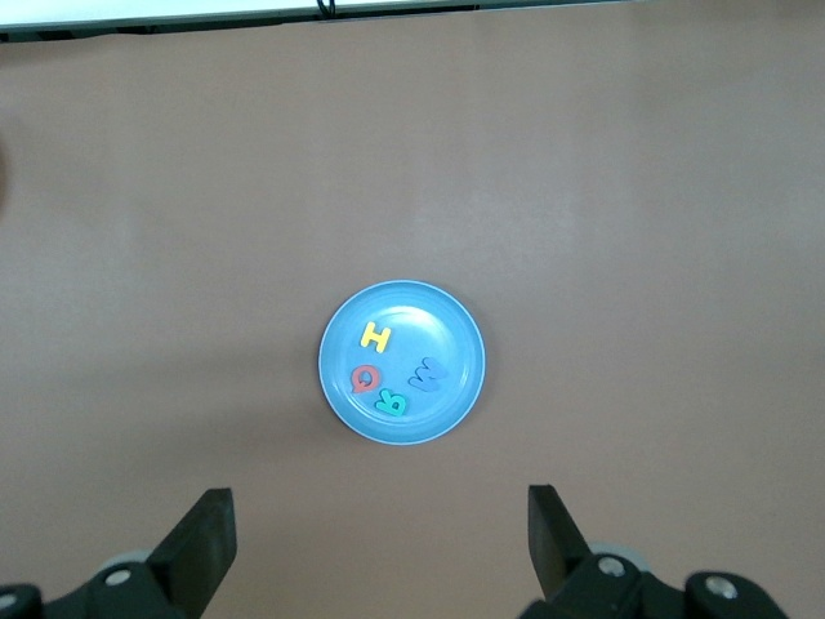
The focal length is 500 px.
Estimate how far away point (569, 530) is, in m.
0.118
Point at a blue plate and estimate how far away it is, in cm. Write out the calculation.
Location: (402, 347)
Edge pixels: (343, 304), (459, 420)
Size in pixels = sqrt((459 - 343)^2 + (420 - 304)^2) = 164 px
Actual size ≈ 19.5 cm
Distance = focal length * actual size / size in pixels = 500 * 19.5 / 164 = 59.5 cm
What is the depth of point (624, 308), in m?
0.618
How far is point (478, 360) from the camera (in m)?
0.599
